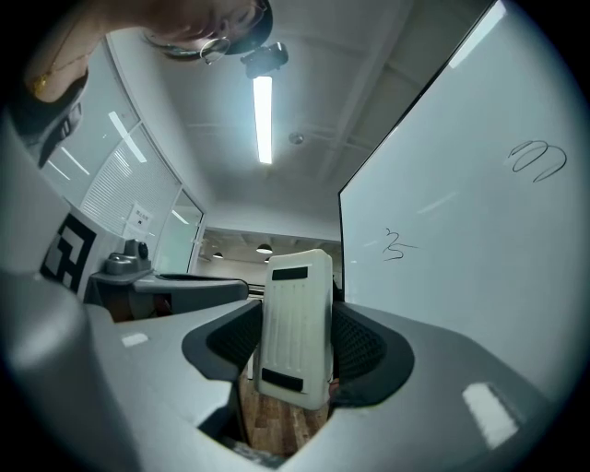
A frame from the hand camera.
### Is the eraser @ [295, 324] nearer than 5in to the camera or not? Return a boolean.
True

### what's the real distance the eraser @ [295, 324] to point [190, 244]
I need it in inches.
About 107.5in.

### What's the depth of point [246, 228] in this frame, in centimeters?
About 259.5cm.

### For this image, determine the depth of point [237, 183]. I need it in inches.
About 95.1in.

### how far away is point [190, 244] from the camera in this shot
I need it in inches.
About 82.3in.

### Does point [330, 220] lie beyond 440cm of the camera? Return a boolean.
False

